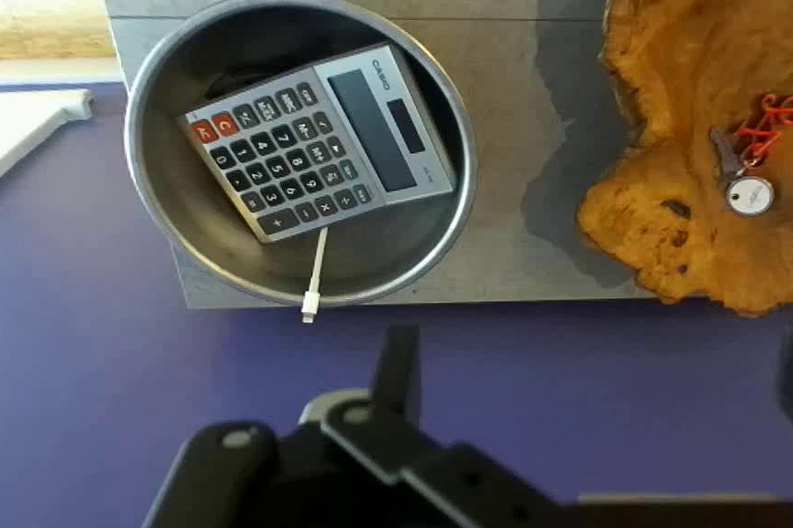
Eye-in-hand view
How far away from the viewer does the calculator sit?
~404mm.
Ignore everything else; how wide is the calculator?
~100mm.
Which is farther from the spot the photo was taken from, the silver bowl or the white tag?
The white tag.
